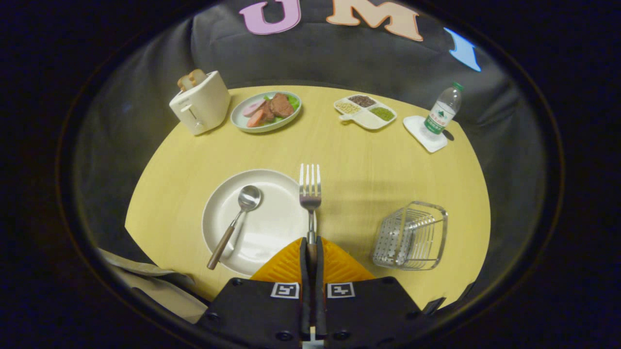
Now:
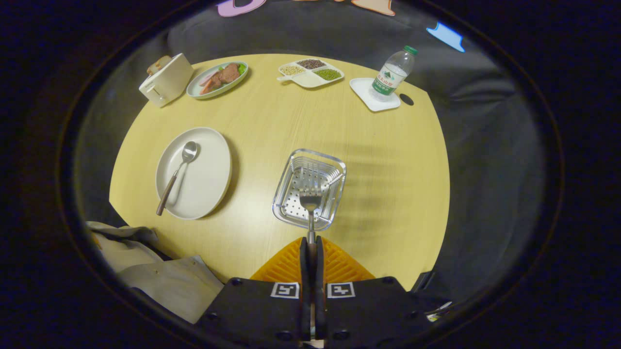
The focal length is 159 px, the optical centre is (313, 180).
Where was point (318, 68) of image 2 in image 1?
[371, 106]
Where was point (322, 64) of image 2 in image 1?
[372, 101]
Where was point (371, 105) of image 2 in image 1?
[427, 146]
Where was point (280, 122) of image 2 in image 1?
[355, 167]
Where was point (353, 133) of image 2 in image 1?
[421, 176]
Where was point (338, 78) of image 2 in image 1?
[394, 118]
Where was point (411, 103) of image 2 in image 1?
[452, 137]
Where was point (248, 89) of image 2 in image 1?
[307, 127]
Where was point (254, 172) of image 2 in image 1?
[337, 223]
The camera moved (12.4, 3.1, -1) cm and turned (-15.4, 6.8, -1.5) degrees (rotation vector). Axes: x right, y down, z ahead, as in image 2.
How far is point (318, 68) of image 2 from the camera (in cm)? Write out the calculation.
In image 1: (371, 106)
Lens distortion: too large to triangulate
Depth by eye ≈ 35.8 cm
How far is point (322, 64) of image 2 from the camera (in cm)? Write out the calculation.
In image 1: (372, 101)
Lens distortion: too large to triangulate
Depth by eye ≈ 36.8 cm
